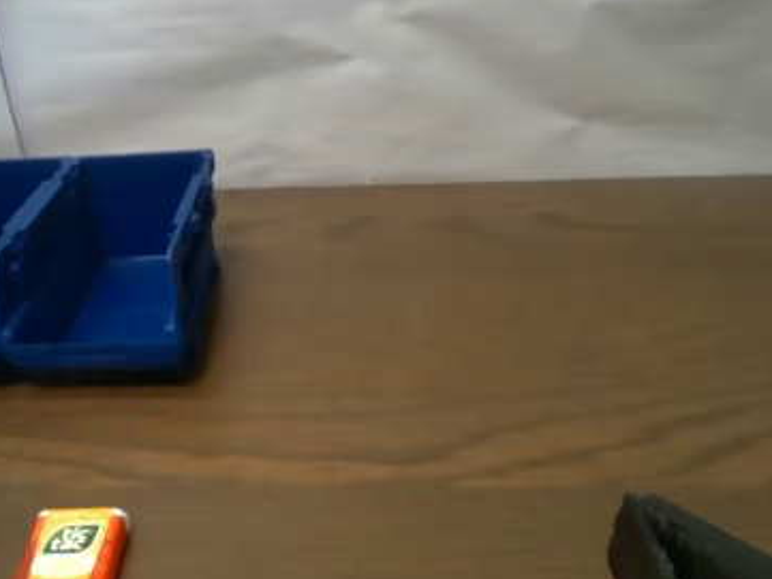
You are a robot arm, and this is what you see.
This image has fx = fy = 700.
what sideways move puts the gripper in line with the tray at (105, 276)? Tell me briefly. 0.133 m to the left, approximately.
What distance along the pointing axis separates the jaws from the tray at (105, 276)? Tell me briefly. Approximately 0.342 m.
